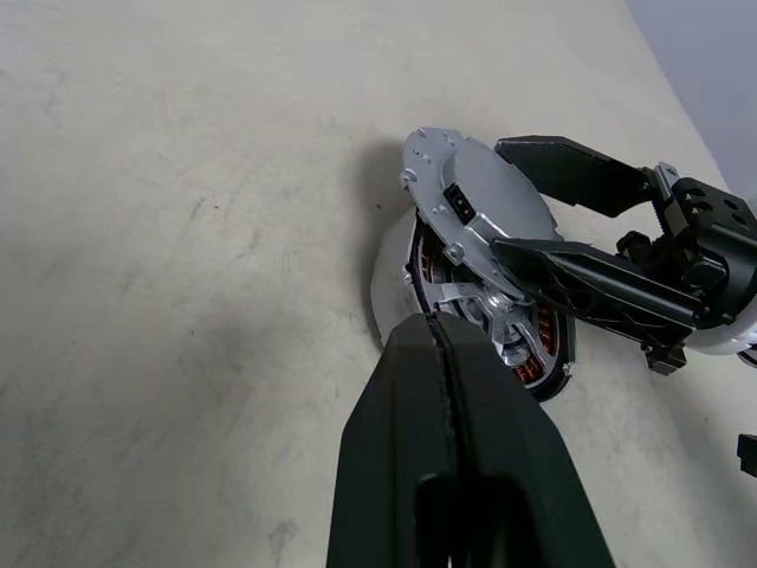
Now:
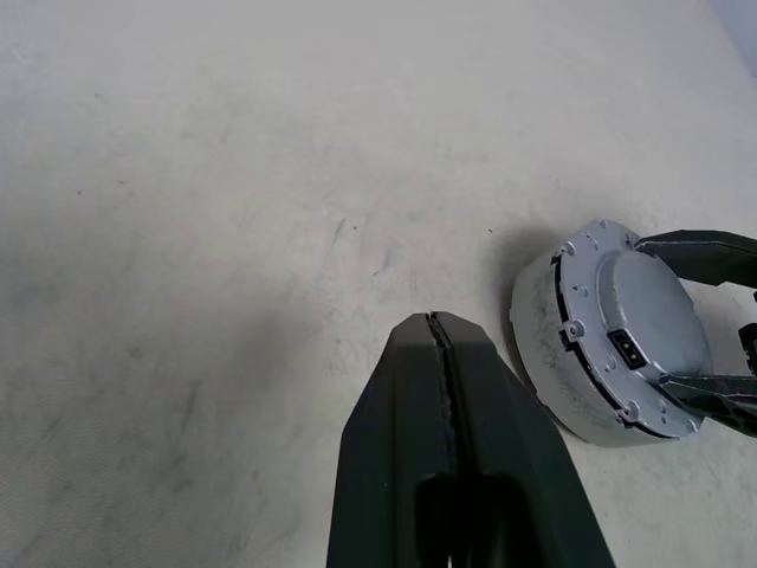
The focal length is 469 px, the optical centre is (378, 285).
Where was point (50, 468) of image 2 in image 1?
out of view
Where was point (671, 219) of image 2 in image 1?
hidden
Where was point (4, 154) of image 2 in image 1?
out of view
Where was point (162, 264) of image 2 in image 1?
out of view
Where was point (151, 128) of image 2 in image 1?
out of view
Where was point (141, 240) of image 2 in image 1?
out of view
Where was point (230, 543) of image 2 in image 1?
out of view
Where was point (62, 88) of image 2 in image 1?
out of view
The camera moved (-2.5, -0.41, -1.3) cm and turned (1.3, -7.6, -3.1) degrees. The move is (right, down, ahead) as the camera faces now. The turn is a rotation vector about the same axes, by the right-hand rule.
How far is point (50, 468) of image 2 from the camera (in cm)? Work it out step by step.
In image 1: out of view, so can't triangulate
Depth by eye ≈ 11.3 cm
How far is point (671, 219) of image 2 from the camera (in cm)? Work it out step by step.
In image 1: hidden, so can't triangulate
Depth by eye ≈ 31.4 cm
